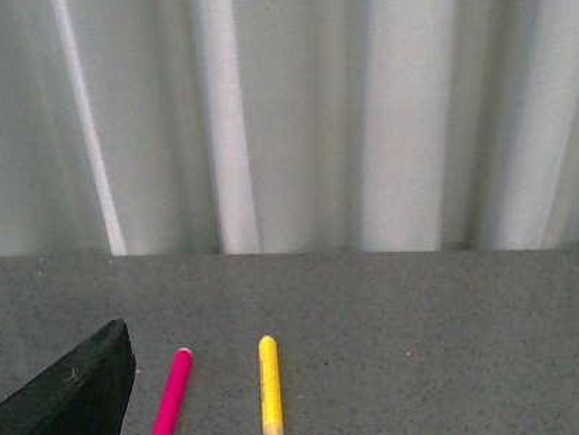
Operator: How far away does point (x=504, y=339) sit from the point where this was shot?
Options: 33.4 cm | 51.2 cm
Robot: 51.2 cm
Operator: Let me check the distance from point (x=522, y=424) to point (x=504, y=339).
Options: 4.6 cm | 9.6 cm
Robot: 9.6 cm
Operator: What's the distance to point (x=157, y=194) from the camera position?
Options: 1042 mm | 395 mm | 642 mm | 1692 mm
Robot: 642 mm
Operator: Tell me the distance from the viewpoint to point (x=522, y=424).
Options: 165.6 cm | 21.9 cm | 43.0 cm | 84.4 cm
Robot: 43.0 cm
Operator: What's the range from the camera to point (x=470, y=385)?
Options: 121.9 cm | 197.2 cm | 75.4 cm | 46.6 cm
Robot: 46.6 cm
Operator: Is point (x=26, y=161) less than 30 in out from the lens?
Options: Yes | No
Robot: Yes
